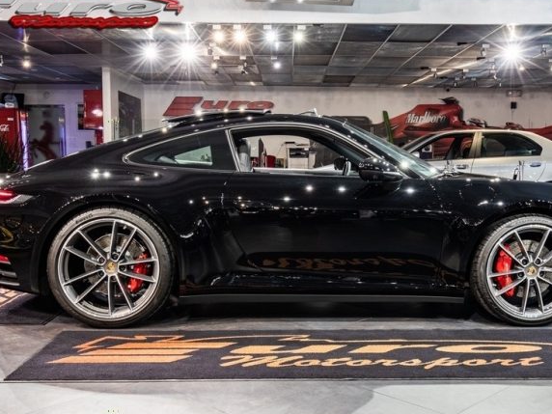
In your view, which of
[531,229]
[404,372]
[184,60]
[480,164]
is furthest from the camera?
[184,60]

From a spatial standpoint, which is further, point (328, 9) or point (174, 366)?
point (328, 9)

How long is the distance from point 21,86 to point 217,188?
14.3m

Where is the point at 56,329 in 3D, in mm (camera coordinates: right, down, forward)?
(-1224, 685, 3335)

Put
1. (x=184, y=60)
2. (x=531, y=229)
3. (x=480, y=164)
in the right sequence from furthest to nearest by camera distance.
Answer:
1. (x=184, y=60)
2. (x=480, y=164)
3. (x=531, y=229)

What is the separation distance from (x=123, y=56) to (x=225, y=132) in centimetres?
799

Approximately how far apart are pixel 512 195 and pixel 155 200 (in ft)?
6.48

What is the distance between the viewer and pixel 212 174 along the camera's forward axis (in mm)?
3313

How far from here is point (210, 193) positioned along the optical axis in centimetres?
324

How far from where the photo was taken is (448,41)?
8848 mm

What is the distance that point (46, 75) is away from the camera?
554 inches

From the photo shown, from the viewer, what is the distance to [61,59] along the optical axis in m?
11.4

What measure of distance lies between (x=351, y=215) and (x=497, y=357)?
1022mm

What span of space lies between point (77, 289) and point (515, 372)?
2356 millimetres

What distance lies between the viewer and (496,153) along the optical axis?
7.49 m

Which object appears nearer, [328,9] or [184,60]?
[328,9]

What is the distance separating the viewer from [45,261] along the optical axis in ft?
11.0

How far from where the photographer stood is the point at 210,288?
10.6ft

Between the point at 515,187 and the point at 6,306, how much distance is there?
3.21 metres

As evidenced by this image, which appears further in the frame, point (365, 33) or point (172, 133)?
point (365, 33)

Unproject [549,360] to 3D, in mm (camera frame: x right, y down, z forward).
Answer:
(1285, 721, 2707)

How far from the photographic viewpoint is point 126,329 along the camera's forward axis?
10.9 ft

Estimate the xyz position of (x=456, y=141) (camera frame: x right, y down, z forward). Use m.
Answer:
(2.40, -0.87, 7.73)
